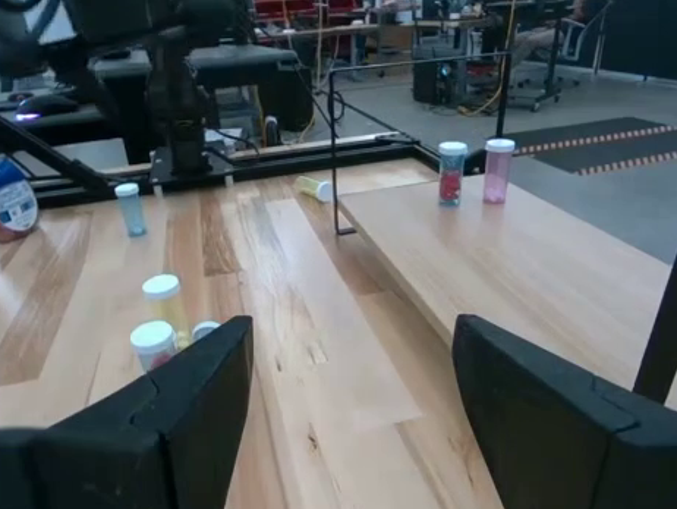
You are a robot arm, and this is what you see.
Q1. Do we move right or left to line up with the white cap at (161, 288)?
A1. Confirmed: left.

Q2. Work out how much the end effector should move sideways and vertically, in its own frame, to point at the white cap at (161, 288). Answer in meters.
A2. You'd move 0.12 m left and 0.09 m down.

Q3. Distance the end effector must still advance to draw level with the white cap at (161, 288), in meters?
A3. It's 0.22 m.

